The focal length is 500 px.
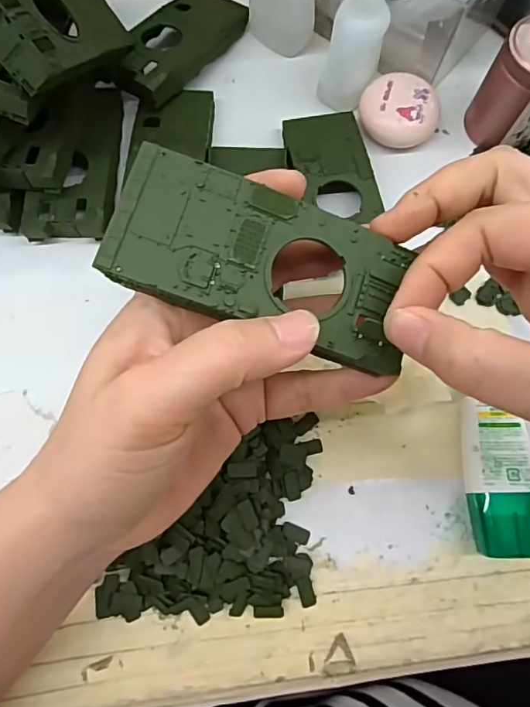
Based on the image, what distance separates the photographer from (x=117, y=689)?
241 mm

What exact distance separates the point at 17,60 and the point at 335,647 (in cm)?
30.5

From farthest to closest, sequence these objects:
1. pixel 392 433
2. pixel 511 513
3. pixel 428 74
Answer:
pixel 428 74
pixel 392 433
pixel 511 513

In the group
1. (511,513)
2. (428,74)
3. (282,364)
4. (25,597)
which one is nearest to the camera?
(282,364)

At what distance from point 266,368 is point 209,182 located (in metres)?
0.064

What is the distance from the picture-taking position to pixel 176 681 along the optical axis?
242 mm

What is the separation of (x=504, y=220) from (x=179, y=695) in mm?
244

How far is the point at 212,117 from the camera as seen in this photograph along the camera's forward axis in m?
0.305

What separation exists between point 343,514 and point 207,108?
25.2cm

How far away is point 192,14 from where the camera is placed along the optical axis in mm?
309

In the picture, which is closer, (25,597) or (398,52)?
(25,597)

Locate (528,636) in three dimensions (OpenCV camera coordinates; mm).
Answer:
(124, 133, 244)

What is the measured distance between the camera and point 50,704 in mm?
238

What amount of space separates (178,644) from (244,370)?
170 mm

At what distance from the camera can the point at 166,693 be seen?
242 millimetres

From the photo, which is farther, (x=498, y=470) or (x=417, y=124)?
(x=417, y=124)

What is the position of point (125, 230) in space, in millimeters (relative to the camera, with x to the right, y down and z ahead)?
(-43, -39, 155)

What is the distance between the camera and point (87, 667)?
24.1 cm

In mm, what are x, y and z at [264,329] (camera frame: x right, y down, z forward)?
(0, -7, 148)

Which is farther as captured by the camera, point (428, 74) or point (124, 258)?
point (428, 74)

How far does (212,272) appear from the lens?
0.514 feet

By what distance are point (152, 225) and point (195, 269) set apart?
2.0 centimetres

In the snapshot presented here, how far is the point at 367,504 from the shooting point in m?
0.260
